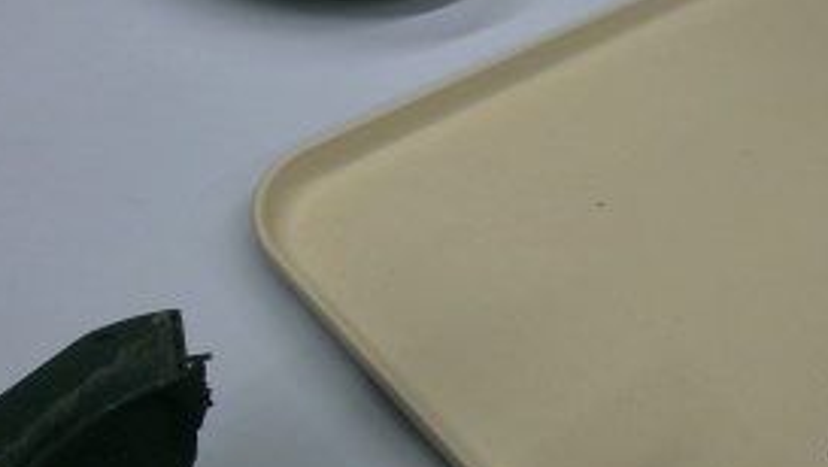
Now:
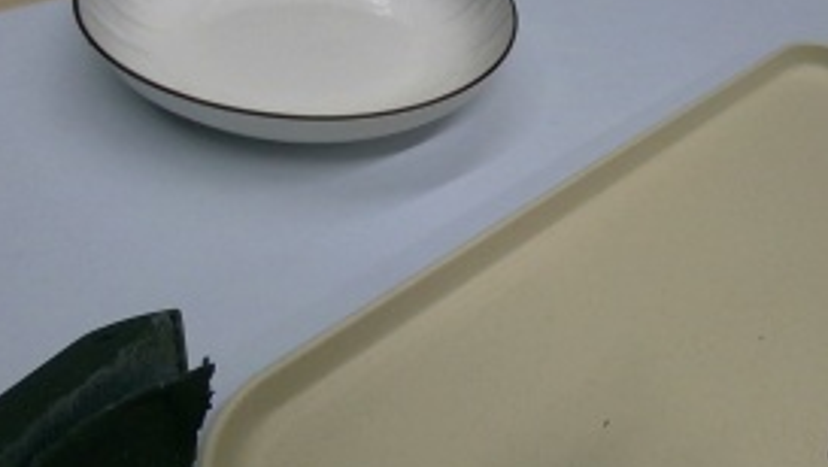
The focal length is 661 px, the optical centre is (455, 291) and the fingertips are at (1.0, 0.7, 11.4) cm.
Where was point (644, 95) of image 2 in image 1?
out of view
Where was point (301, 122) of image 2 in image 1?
out of view
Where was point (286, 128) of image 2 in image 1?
out of view
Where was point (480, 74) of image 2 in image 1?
out of view
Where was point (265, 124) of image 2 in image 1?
out of view
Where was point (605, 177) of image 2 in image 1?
[610, 28]
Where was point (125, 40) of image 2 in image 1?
out of view
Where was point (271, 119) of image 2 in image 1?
out of view
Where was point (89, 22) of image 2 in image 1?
out of view
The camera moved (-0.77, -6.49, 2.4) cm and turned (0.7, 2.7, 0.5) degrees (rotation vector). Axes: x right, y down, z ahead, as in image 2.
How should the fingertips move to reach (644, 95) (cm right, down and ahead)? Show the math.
Same point in image 1: out of view, so can't triangulate
Depth ≈ 32.8 cm
Right of the camera = (x - centre x) · depth / focal length = (644 - 455) · 32.8 / 661 = 9.4 cm
Down from the camera = (y - centre y) · depth / focal length = (95 - 291) · 32.8 / 661 = -9.7 cm
Offset = (right, down, depth) - fingertips = (9.4, -9.7, 32.8) - (1.0, 0.7, 11.4) = (8.4, -10.4, 21.4) cm
Between the fingers? no
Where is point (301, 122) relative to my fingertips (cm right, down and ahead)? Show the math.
Same point in image 1: out of view, so can't triangulate
Depth ≈ 23.2 cm
Right of the camera = (x - centre x) · depth / focal length = (301 - 455) · 23.2 / 661 = -5.4 cm
Down from the camera = (y - centre y) · depth / focal length = (122 - 291) · 23.2 / 661 = -5.9 cm
Offset = (right, down, depth) - fingertips = (-5.4, -5.9, 23.2) - (1.0, 0.7, 11.4) = (-6.4, -6.6, 11.8) cm
Between the fingers? no
